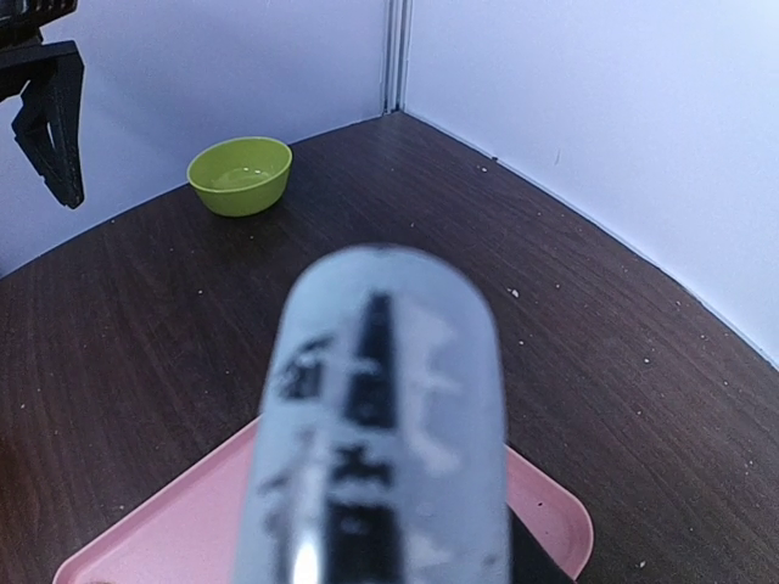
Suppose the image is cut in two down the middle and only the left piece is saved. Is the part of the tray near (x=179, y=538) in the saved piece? Yes.
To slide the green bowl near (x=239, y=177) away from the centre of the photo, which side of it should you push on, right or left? Right.
